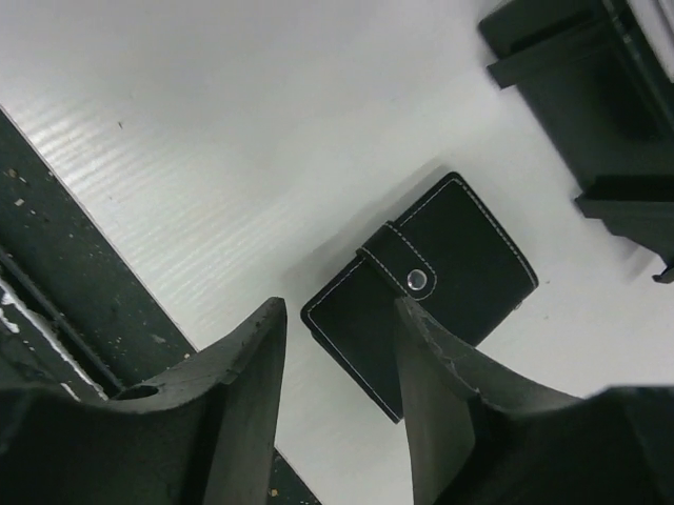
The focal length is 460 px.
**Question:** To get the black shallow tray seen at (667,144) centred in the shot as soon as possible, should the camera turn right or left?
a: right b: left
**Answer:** a

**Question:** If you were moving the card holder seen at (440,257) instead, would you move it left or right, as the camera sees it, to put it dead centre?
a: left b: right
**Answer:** a

